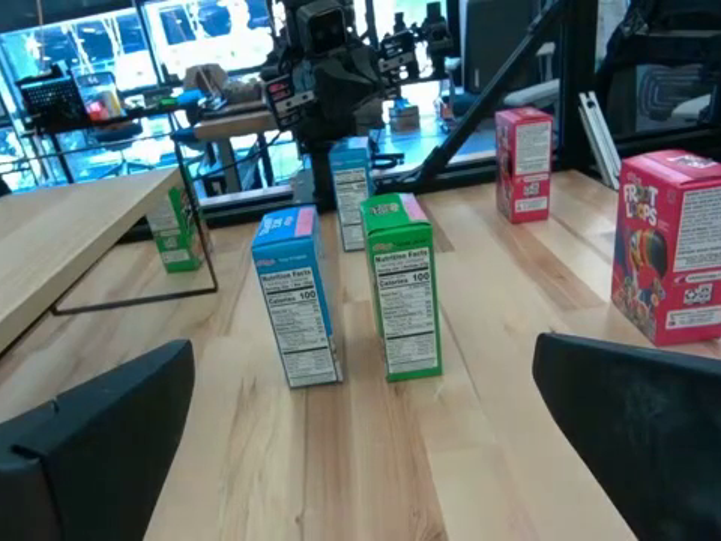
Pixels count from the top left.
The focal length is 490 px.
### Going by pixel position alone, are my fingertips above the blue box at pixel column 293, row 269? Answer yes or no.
no

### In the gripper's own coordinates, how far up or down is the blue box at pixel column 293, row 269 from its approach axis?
5.8 cm down

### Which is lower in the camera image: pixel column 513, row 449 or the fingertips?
pixel column 513, row 449

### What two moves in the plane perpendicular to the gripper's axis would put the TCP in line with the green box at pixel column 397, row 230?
4.3 cm right / 2.7 cm down

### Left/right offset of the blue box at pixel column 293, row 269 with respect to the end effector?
2.7 cm left

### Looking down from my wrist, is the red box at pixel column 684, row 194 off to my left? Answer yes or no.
no

